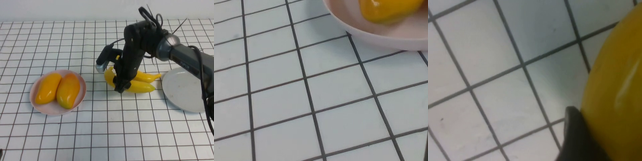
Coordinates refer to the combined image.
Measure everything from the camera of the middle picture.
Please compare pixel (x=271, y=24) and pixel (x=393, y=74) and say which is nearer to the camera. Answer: Pixel (x=393, y=74).
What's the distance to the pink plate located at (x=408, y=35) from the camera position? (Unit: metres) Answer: Approximately 0.331m.
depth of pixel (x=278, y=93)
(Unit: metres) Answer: Approximately 0.315m.
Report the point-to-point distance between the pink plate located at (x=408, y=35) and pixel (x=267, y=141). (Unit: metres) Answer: Approximately 0.149m.
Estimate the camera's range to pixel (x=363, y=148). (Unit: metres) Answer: Approximately 0.264m.
